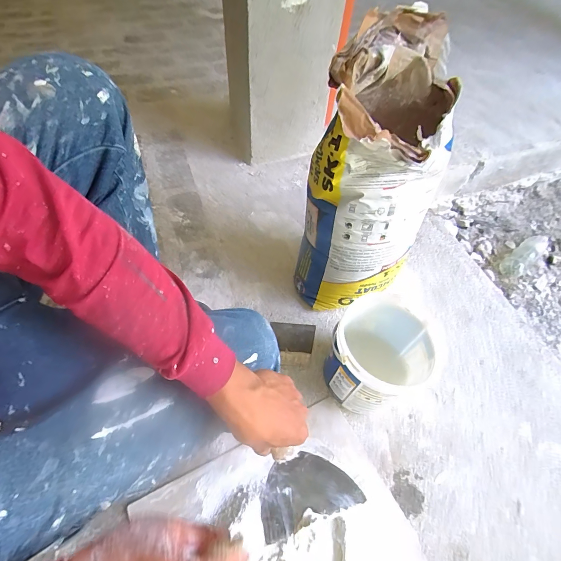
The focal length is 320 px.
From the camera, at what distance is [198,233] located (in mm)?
887

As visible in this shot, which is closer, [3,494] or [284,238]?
[3,494]

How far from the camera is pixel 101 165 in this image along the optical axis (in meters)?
0.393

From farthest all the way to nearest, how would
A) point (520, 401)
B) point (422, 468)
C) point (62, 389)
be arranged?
point (520, 401), point (422, 468), point (62, 389)

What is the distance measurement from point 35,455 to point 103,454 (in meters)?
0.059

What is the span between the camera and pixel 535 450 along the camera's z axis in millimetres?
617

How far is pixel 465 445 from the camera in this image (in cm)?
62.4

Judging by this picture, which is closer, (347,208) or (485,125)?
(347,208)

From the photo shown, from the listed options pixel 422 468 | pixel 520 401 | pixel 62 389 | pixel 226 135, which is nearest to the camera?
pixel 62 389

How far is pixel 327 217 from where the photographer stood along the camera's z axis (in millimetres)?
571

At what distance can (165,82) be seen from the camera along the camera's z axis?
48.70 inches

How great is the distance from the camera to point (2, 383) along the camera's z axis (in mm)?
322

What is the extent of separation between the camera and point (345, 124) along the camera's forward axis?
41.9 cm

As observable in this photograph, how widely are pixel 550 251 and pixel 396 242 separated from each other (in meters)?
0.890

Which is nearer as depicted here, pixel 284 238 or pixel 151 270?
pixel 151 270

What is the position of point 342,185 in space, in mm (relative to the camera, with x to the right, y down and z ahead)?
(96, -148, 507)

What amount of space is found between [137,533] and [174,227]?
72.0 cm

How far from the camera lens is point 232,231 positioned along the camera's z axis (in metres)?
0.889

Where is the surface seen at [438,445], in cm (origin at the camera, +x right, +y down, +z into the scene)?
(30.5, 31.7, 62.3)

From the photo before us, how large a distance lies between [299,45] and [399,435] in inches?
35.25

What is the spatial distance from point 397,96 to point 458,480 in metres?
0.678

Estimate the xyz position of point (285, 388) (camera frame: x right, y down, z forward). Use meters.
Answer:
(0.006, 0.132, 0.393)

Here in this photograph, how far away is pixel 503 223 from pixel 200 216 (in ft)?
3.582
